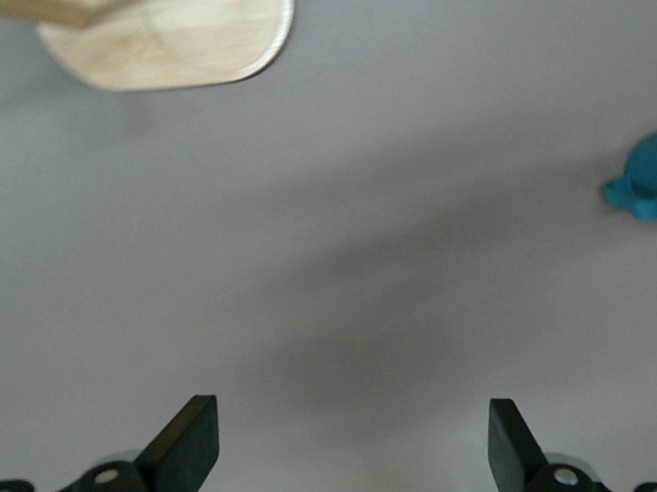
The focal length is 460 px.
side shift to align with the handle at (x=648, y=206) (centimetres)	right 23
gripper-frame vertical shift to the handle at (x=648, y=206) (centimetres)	up 6
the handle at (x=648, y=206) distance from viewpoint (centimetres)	38
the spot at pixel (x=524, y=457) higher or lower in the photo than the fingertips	lower
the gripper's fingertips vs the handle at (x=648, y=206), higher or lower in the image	lower
